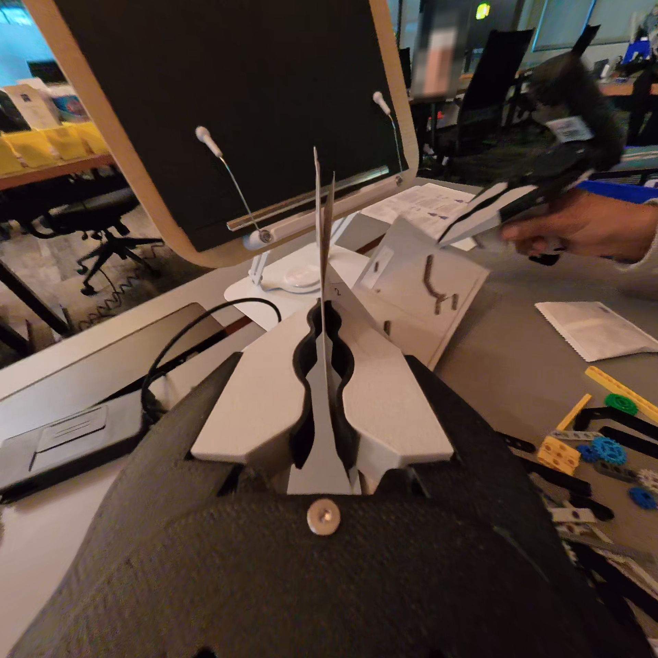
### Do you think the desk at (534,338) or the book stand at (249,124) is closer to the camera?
The book stand

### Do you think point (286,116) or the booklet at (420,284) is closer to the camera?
Point (286,116)

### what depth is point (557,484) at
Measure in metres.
Around 0.210 metres

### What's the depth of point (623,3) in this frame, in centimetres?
Around 413.3 centimetres

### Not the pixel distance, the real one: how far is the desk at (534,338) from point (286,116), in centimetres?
Around 35.4 centimetres

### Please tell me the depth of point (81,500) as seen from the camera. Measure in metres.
Around 0.237 metres

